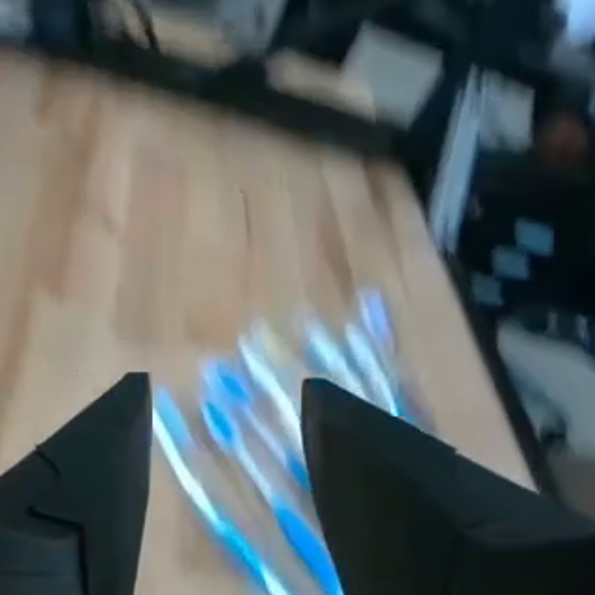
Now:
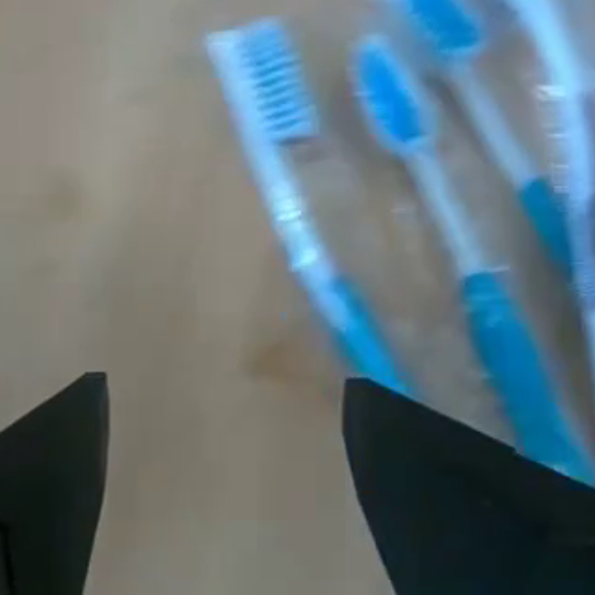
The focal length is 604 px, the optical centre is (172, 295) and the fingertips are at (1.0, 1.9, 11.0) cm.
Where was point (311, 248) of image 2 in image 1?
[201, 493]
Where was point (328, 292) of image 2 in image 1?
[214, 515]
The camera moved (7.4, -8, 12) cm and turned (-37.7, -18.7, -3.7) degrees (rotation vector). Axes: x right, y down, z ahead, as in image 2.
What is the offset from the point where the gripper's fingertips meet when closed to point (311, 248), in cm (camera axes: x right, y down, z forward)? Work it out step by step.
Match in image 1: (201, 493)
Lens distortion: small
With the camera's turn undone = (201, 493) rotated by (37.7, 18.7, 3.7) degrees = (418, 85)
Parallax in y = 85 - 248 = -163 px
Pixels from centre = 85 - 295 = -210 px
Depth = (focal length · move down - pixels from centre · move ahead) / parallax = (604 · (-8) - (-210) · 12) / (-163) = (-4832 - (-2520)) / (-163) = -2312 / (-163) = 14.2 cm
Right of the camera = (x - centre x) · depth / focal length = (311 - 172) · 14.2 / 604 = 3.3 cm
Down from the camera = (y - centre y) · depth / focal length = (248 - 295) · 14.2 / 604 = -1.1 cm
Offset = (right, down, depth) - fingertips = (3.3, -1.1, 14.2) - (1.0, 1.9, 11.0) = (2.3, -3.0, 3.2) cm
Would the fingertips close on that exact spot? no
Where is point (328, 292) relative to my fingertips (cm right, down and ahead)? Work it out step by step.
Match in image 1: (214, 515)
Lens distortion: small
With the camera's turn undone = (214, 515) rotated by (37.7, 18.7, 3.7) degrees = (427, 109)
Parallax in y = 109 - 292 = -183 px
Pixels from centre = 109 - 295 = -186 px
Depth = (focal length · move down - pixels from centre · move ahead) / parallax = (604 · (-8) - (-186) · 12) / (-183) = (-4832 - (-2232)) / (-183) = -2600 / (-183) = 14.2 cm
Right of the camera = (x - centre x) · depth / focal length = (328 - 172) · 14.2 / 604 = 3.7 cm
Down from the camera = (y - centre y) · depth / focal length = (292 - 295) · 14.2 / 604 = -0.1 cm
Offset = (right, down, depth) - fingertips = (3.7, -0.1, 14.2) - (1.0, 1.9, 11.0) = (2.7, -2.0, 3.2) cm
Would the fingertips close on that exact spot? no
